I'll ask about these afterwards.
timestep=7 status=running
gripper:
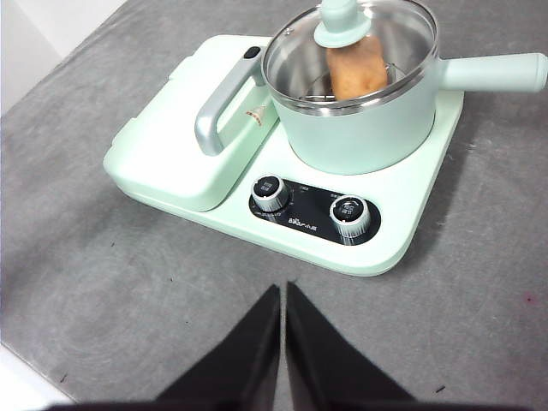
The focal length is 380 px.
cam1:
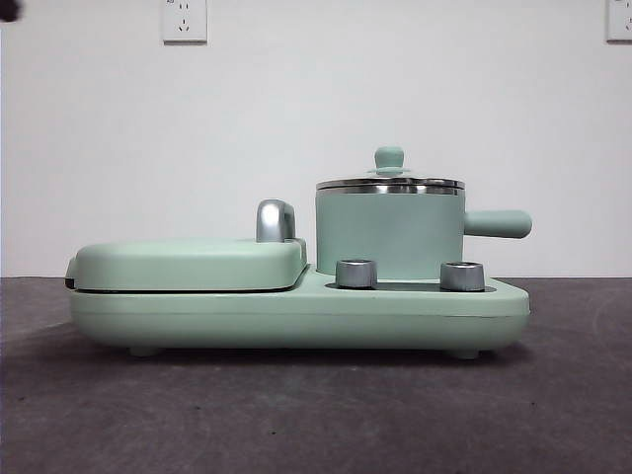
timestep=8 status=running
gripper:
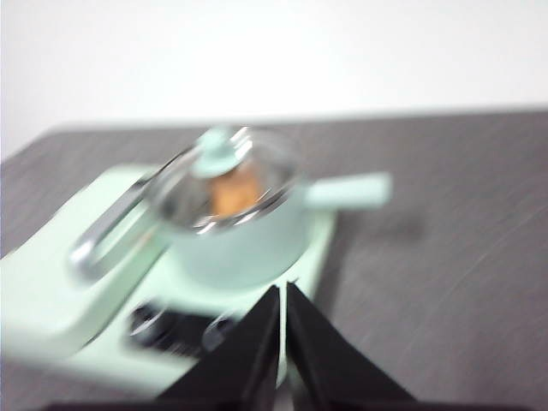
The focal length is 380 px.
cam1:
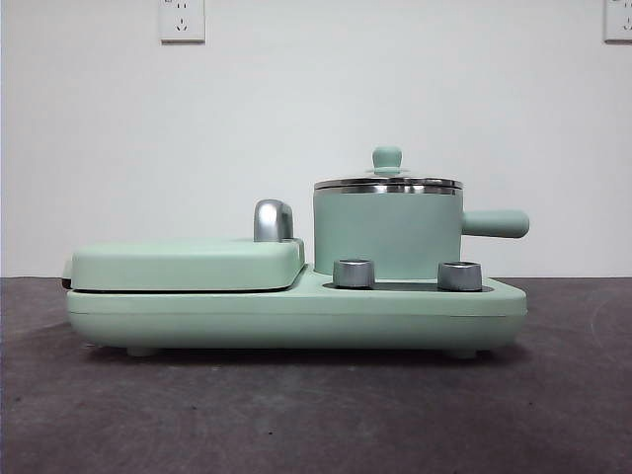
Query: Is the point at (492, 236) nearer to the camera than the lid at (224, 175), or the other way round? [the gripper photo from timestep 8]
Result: The lid at (224, 175)
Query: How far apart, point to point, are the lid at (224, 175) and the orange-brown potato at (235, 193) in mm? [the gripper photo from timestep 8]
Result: 21 millimetres
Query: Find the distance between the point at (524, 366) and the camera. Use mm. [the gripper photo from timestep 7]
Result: 294 millimetres
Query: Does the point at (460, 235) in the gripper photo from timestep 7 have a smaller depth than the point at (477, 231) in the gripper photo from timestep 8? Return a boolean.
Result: True
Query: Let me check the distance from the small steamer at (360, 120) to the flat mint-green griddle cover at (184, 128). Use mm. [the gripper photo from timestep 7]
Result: 211 millimetres
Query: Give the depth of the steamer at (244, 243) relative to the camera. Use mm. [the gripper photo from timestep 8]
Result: 347 millimetres
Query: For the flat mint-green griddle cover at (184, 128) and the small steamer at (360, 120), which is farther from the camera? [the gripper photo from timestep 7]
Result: The flat mint-green griddle cover
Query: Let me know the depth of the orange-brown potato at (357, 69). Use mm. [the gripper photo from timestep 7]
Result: 342 millimetres
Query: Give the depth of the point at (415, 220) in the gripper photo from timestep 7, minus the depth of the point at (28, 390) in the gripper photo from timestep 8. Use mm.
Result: -70 millimetres
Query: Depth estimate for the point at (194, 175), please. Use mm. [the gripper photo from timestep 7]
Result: 390 millimetres
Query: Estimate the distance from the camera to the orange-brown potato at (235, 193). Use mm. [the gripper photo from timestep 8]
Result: 379 millimetres
